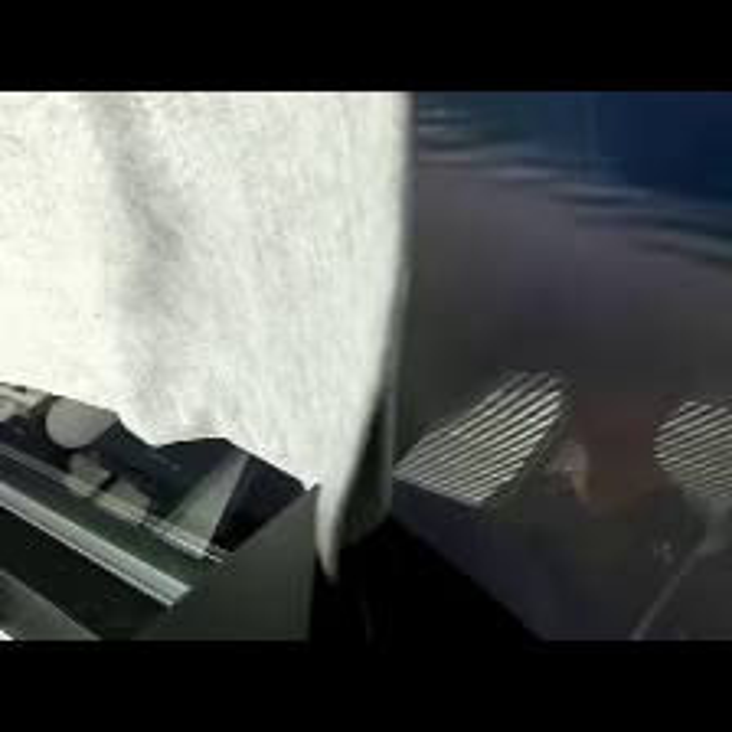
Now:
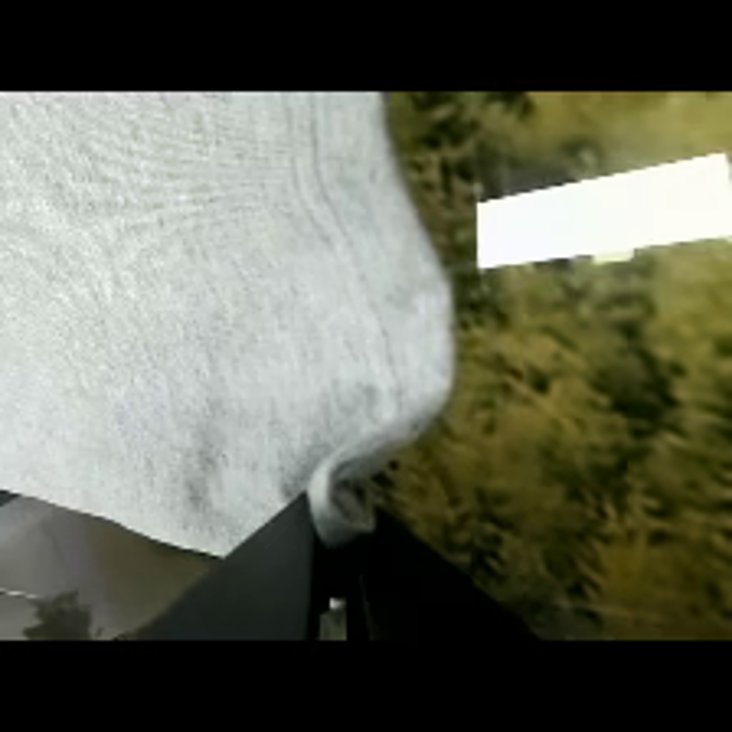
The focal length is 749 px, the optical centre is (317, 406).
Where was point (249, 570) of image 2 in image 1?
on the gripper
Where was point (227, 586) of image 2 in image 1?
on the gripper
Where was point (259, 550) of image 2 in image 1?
on the gripper
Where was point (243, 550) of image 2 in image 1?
on the gripper
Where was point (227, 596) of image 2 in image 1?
on the gripper
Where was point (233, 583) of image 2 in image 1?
on the gripper
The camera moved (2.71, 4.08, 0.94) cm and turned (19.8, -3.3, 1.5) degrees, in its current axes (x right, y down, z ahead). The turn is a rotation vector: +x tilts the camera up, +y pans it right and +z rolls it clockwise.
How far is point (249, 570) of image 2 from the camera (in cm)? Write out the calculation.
Match in image 1: it moves with the camera, so can't triangulate
Estimated depth ≈ 14.4 cm
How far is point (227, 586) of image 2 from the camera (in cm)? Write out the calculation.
Match in image 1: it moves with the camera, so can't triangulate
Estimated depth ≈ 13.8 cm
